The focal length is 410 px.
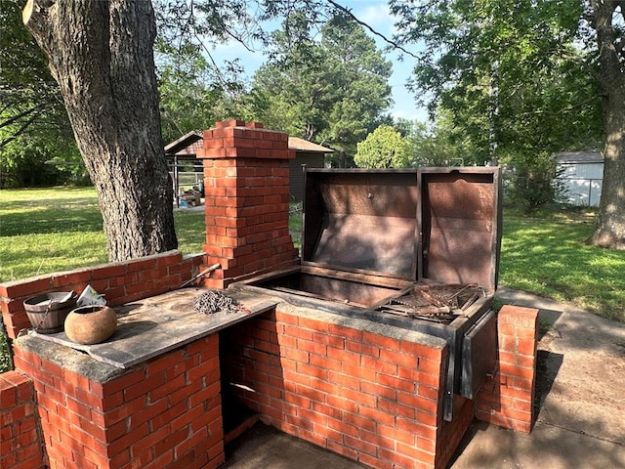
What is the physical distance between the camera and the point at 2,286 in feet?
7.95

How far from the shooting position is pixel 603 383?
3473 millimetres

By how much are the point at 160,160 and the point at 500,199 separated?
3192mm

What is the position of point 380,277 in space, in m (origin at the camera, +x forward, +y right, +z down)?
(3.62, 0.60, 0.38)

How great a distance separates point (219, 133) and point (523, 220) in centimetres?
1458

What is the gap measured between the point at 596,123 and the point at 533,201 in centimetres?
540

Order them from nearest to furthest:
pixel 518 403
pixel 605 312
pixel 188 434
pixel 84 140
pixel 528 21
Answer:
pixel 188 434 → pixel 518 403 → pixel 84 140 → pixel 605 312 → pixel 528 21

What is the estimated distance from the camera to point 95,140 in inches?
149

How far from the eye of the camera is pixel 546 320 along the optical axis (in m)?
4.94

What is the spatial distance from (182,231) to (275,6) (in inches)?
273

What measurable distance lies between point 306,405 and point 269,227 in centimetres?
161

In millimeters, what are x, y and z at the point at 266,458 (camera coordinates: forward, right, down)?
(2611, -295, 1424)

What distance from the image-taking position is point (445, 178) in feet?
11.2

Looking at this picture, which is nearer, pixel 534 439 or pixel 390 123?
pixel 534 439

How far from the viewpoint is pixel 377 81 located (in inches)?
1634

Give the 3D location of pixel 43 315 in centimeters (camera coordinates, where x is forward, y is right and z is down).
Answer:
(236, -154, 46)

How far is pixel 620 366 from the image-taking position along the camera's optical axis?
12.3ft

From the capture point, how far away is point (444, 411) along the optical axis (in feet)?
7.47

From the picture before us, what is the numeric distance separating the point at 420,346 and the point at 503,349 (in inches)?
40.5

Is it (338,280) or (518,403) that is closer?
(518,403)

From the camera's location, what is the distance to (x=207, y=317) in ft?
8.66

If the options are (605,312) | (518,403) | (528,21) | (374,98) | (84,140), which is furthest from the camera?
(374,98)
